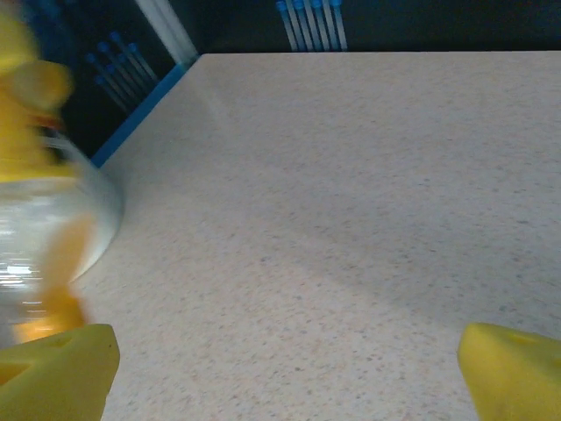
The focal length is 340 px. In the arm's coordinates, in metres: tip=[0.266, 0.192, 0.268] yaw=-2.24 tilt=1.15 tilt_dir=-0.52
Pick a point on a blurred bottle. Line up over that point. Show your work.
Blurred bottle: pixel (39, 237)
Where the gripper would land: below the picture
Offset right in the picture ≈ -0.130 m
Offset up in the picture ≈ 0.066 m
Picture right, in the arm's axes = (cos(yaw), sin(yaw)) = (cos(-2.24), sin(-2.24)) = (-0.620, -0.784)
Picture up, in the arm's axes = (-sin(yaw), cos(yaw)) = (0.784, -0.620)
Move = offset right × picture right + offset up × picture up = -0.130 × (-0.620, -0.784) + 0.066 × (0.784, -0.620) = (0.132, 0.061) m
New position = tip + move = (0.266, 0.192) + (0.132, 0.061) = (0.398, 0.253) m
Distance to move = √(0.132² + 0.061²) = 0.145 m
Already lined up (within 0.02 m)? 0.145 ≥ 0.02, so no
